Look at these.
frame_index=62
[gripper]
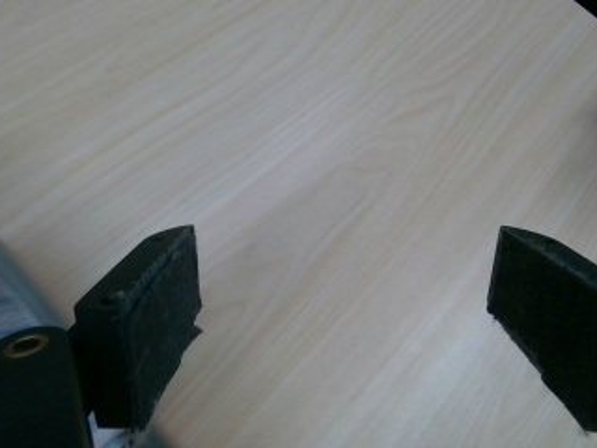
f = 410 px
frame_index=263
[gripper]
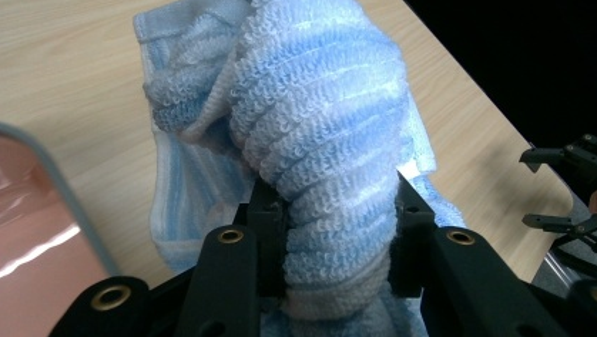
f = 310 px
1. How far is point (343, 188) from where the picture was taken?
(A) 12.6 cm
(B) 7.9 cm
(B)
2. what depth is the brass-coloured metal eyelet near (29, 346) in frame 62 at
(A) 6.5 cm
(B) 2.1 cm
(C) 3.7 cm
(A)
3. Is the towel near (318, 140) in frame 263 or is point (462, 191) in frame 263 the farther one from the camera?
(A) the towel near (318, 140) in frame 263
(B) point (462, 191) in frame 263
(B)
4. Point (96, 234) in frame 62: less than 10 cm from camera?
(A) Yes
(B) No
(B)
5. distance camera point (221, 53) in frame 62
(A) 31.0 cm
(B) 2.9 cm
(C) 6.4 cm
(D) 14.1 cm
(A)
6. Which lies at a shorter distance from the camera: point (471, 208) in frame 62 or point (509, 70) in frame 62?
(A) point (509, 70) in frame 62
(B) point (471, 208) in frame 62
(B)
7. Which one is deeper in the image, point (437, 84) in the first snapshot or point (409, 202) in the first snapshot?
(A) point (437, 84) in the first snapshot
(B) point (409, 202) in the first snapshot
(A)
